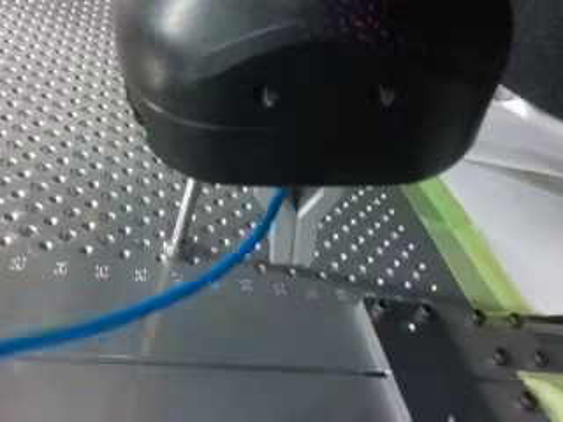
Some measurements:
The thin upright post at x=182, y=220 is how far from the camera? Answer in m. ~0.290 m
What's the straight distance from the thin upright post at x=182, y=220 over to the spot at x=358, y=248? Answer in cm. ~13.2 cm
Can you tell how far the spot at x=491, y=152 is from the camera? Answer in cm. ~59.4 cm
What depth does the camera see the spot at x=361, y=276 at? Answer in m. ~0.342 m
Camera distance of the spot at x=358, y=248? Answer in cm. ~36.5 cm
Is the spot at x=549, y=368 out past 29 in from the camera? No
